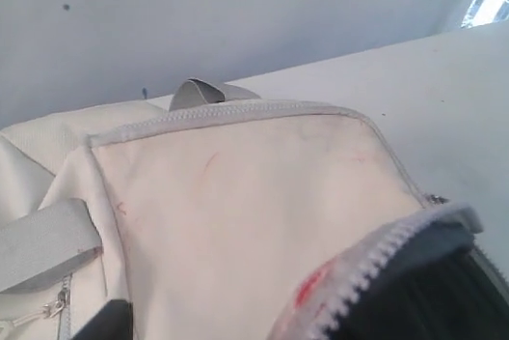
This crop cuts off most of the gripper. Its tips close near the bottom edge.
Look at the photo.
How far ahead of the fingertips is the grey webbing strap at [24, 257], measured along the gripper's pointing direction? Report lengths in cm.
19.4

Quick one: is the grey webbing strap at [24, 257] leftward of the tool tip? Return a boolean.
true

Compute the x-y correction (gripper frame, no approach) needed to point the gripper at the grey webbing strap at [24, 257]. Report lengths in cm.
left: 13.0 and down: 7.9

